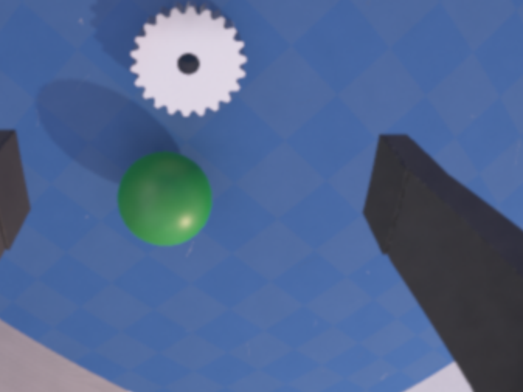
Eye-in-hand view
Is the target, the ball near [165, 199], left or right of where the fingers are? Left.
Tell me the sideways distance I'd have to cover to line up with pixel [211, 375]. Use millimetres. Right: 11 millimetres.
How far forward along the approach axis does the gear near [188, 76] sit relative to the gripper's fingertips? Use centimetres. 8.8 centimetres.
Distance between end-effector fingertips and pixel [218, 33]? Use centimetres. 8.9 centimetres.
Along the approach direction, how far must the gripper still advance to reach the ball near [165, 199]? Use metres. 0.066 metres.
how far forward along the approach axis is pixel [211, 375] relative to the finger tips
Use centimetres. 10.9 centimetres.
